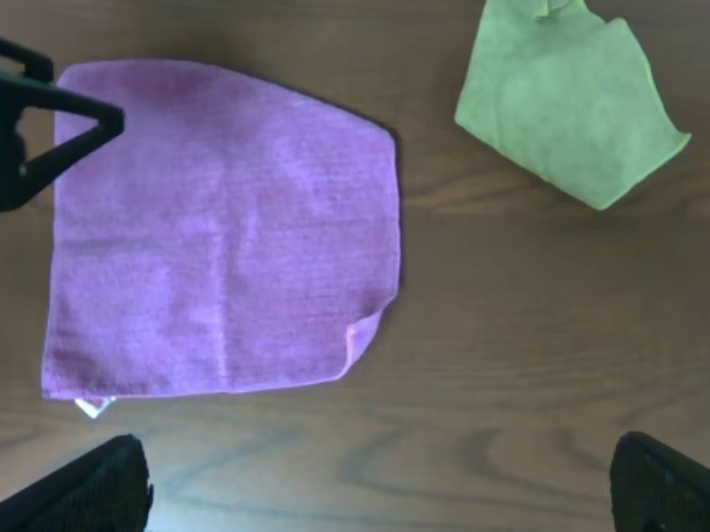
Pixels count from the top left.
### In the picture, is moving to the green cloth at (561, 105) from the centre a move away from or towards the right edge?
towards

### Cropping away the half of the image without the part of the purple cloth at (224, 261), which half would be kept, right or left?
left

